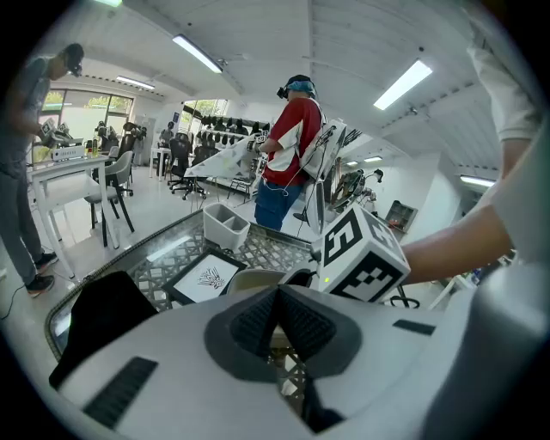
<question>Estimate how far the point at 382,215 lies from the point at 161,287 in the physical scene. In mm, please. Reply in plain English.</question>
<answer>Straight-line distance, the point at 161,287 to the point at 382,215: 4573 mm.</answer>
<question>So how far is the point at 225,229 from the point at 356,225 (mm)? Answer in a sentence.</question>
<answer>The vector from the point at 225,229 to the point at 356,225 has a length of 297 mm.</answer>
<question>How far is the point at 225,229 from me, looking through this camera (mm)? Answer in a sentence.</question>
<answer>From the look of it, the point at 225,229 is 323 mm from the camera.</answer>
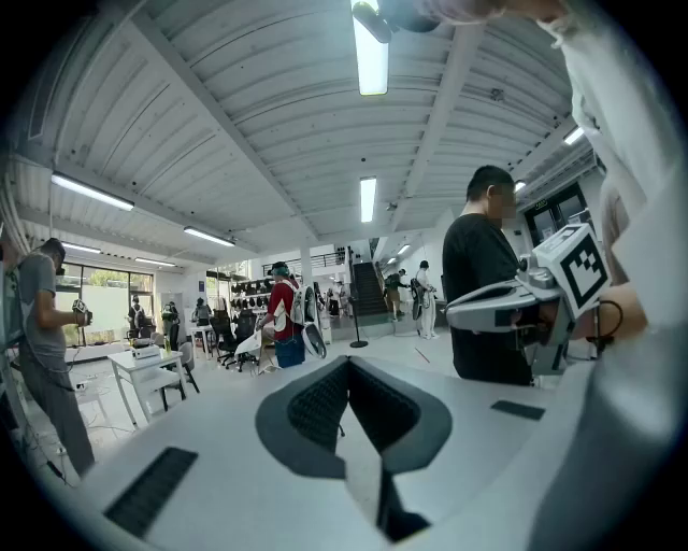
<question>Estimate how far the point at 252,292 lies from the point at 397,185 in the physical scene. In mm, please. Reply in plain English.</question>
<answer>Straight-line distance, the point at 397,185 to the point at 252,292: 4087 mm.</answer>
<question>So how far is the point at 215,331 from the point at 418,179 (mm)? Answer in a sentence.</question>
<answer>The vector from the point at 215,331 to the point at 418,179 has a length of 4558 mm.</answer>
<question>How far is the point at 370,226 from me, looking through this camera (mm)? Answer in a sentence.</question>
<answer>From the look of it, the point at 370,226 is 4166 mm from the camera.</answer>
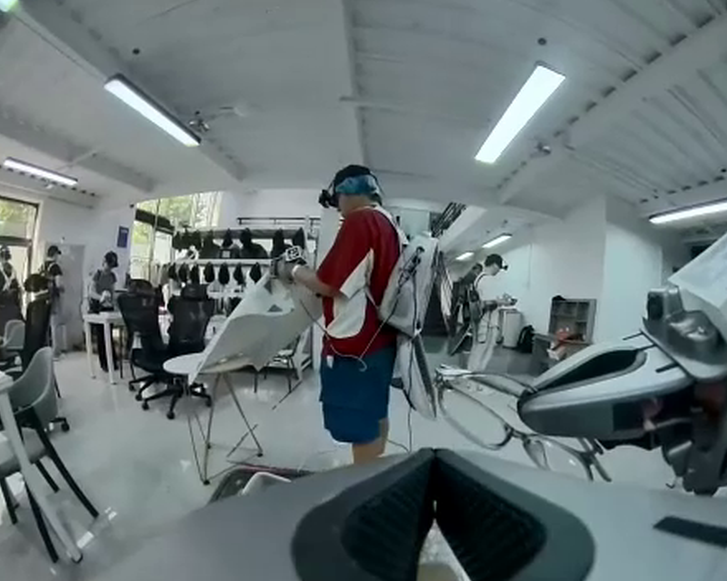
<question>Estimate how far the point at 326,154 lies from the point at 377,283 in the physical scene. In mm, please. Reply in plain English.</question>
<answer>Straight-line distance, the point at 377,283 to the point at 326,154: 2817 mm.</answer>
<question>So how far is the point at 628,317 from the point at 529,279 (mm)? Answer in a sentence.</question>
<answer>The vector from the point at 628,317 to the point at 529,279 has a length of 1978 mm.</answer>
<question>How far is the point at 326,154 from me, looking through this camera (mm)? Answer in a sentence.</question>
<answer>From the look of it, the point at 326,154 is 3134 mm from the camera.</answer>
